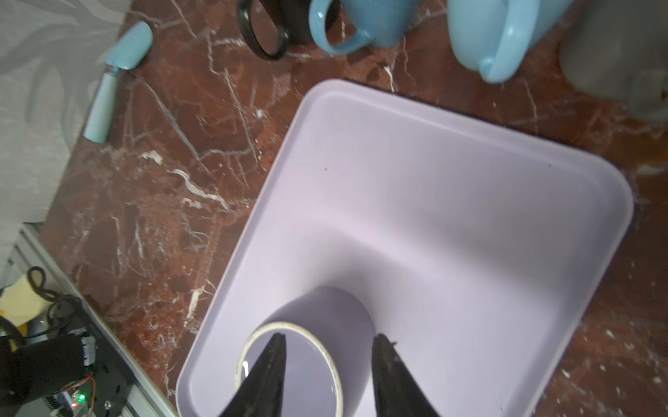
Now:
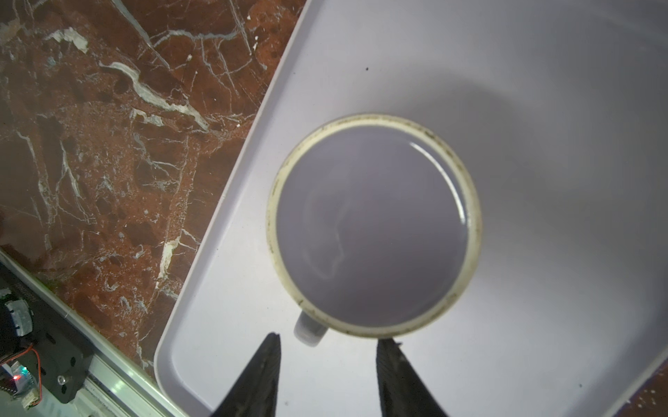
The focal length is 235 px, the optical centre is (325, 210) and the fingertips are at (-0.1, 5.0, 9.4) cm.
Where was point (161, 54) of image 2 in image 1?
[204, 164]
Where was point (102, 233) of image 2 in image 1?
[153, 284]
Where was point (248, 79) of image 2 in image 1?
[255, 177]
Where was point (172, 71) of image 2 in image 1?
[210, 174]
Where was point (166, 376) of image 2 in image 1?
[184, 404]
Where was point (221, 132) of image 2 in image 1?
[237, 211]
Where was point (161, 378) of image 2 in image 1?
[180, 406]
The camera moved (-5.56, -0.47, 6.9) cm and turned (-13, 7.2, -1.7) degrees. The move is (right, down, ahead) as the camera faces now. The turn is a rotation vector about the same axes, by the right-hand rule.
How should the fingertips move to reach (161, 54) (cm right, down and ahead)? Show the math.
Same point in image 1: (204, 164)
Lens distortion: small, but non-square pixels can throw off triangulation
Depth by eye ≈ 19.8 cm
Right of the camera ≈ -13.8 cm
Down from the camera ≈ -12.3 cm
From the fingertips = (right, down, depth) − fingertips = (-13.8, -12.3, 19.8) − (-0.1, 5.0, 9.4) = (-13.7, -17.3, 10.4) cm
Would closing now pinch that exact spot? no
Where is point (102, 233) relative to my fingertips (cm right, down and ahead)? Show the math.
Same point in image 1: (153, 284)
Lens distortion: small
Corrected for the turn = (153, 284) rotated by (13, -7.2, 1.7) degrees = (111, 227)
Disparity in x = 111 − 102 = 9 px, too small to triangulate
Depth by eye ≈ 22.9 cm
Right of the camera = (x − centre x) × depth ÷ focal length = (102 − 325) × 22.9 ÷ 235 = -21.7 cm
Down from the camera = (y − centre y) × depth ÷ focal length = (233 − 210) × 22.9 ÷ 235 = 2.2 cm
From the fingertips = (right, down, depth) − fingertips = (-21.7, 2.2, 22.9) − (-0.1, 5.0, 9.4) = (-21.6, -2.8, 13.5) cm
Would closing now pinch that exact spot? no
